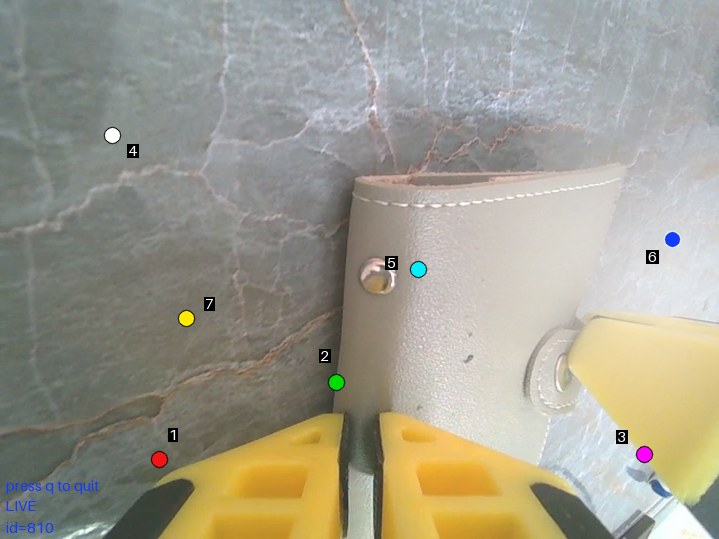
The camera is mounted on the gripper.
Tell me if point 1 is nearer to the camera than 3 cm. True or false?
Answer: false
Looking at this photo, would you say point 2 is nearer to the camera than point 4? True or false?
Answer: false
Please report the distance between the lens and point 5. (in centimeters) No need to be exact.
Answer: 8 cm
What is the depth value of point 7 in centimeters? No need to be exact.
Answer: 7 cm
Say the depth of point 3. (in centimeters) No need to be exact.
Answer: 10 cm
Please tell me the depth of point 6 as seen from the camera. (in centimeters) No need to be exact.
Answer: 20 cm
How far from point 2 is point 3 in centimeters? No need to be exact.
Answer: 7 cm
